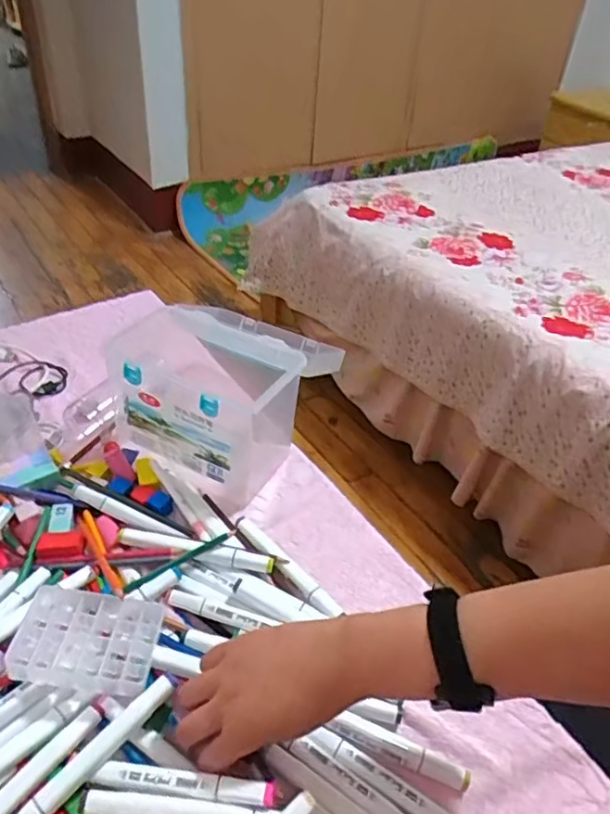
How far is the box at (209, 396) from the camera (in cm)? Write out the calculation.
Edges: (108, 343), (288, 452)
True size ≈ 25.3 cm
Apparent size = √((288 − 108)² + (452 − 343)²) = 210 px
Focal length ≈ 600 px
Distance from the camera = focal length × true size / apparent size = 600 × 25.3 / 210 = 72.3 cm
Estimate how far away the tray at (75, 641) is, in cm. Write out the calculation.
Edges: (11, 640), (152, 665)
True size ≈ 11.5 cm
Apparent size = √((152 − 11)² + (665 − 640)²) = 143 px
Distance from the camera = focal length × true size / apparent size = 600 × 11.5 / 143 = 48.3 cm
